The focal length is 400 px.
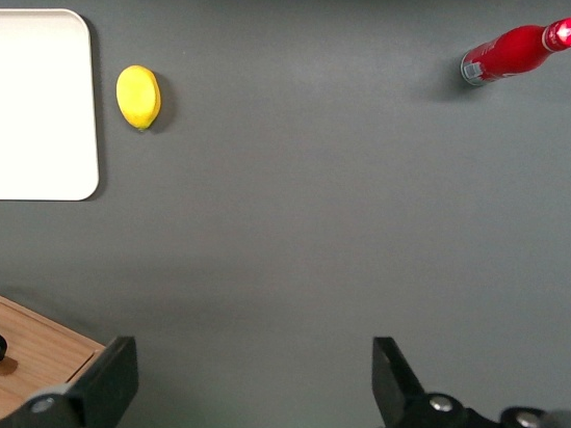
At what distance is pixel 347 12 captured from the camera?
1.836 feet

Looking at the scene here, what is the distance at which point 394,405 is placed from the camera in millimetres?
111

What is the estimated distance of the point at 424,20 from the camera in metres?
0.564

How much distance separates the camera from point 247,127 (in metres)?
0.584

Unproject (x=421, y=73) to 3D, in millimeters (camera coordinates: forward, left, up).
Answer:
(577, -196, 203)

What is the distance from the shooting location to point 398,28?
0.565 metres

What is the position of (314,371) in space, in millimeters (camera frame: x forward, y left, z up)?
(655, -47, -256)

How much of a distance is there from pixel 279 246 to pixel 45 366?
36.5 cm

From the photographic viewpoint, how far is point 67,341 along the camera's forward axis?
606 millimetres

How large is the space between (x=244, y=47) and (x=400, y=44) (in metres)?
0.222

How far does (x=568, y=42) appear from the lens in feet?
1.314

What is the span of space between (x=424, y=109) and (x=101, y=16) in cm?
48.3

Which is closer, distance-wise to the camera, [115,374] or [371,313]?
[115,374]

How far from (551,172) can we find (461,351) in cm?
31.1

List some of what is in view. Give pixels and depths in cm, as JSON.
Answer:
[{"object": "cabinet", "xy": [31, 351], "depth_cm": 55.1}]

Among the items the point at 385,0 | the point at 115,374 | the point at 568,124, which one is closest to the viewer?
the point at 115,374

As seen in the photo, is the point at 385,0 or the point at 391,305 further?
the point at 391,305

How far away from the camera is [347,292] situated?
632mm
